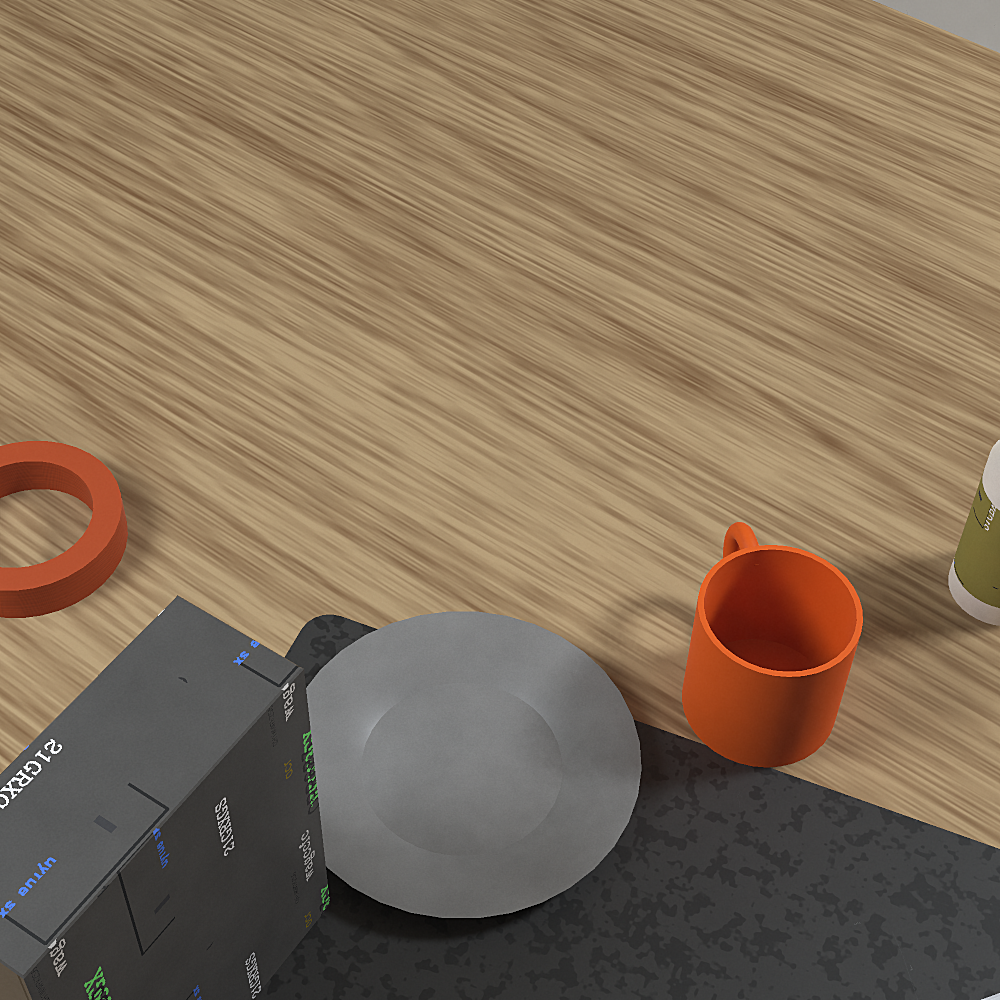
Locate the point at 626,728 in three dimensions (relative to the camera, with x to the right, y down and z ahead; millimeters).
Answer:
(64, 115, 902)

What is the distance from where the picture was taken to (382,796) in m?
0.89

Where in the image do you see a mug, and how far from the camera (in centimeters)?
[775, 632], 94.5 centimeters

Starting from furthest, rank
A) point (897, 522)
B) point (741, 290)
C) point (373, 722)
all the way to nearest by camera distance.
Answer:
point (741, 290)
point (897, 522)
point (373, 722)

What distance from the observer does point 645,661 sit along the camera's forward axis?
0.95m

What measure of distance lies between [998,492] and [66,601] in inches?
19.36

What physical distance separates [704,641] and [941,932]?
0.18 meters

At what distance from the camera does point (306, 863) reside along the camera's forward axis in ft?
2.62

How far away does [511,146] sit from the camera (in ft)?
4.02

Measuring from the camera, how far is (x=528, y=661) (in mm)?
931

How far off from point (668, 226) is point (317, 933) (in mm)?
545

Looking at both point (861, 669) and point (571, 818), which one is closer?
point (571, 818)

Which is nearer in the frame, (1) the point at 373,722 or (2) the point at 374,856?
(2) the point at 374,856

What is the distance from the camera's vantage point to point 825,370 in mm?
1090

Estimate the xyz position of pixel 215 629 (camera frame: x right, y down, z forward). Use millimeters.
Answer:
(-113, 52, 712)

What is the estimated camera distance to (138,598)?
0.97 meters

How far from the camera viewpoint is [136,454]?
3.395 ft

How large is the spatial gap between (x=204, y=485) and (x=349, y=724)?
19.1 cm
